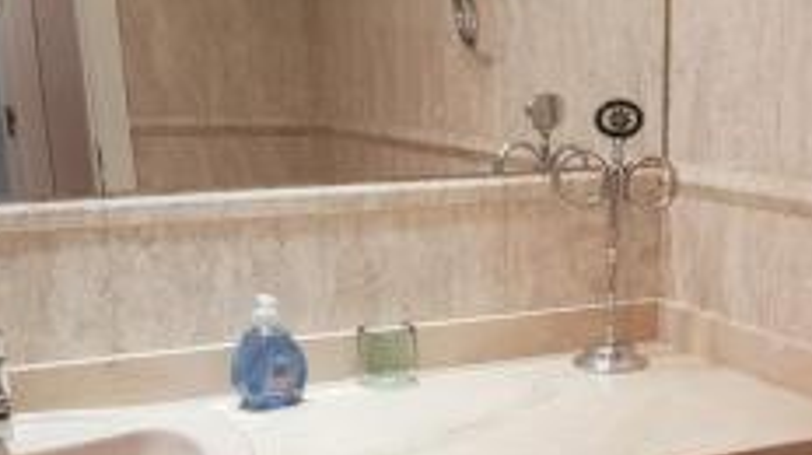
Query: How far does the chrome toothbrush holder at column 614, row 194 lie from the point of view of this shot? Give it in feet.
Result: roughly 7.3 feet
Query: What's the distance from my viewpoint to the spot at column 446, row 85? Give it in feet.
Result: roughly 7.1 feet
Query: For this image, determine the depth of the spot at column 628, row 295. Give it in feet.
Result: roughly 7.5 feet
